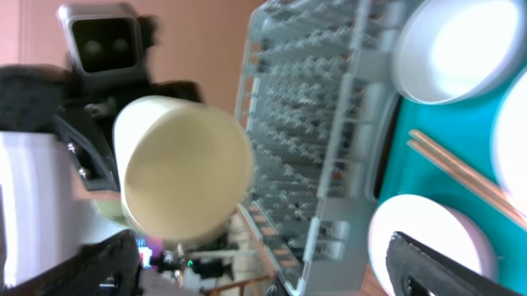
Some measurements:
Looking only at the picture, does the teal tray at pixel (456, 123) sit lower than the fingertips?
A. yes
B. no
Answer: B
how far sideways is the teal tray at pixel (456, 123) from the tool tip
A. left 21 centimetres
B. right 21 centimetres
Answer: B
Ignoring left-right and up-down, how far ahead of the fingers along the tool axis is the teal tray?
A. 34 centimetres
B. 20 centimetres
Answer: B
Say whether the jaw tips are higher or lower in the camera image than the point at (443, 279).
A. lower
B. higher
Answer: B
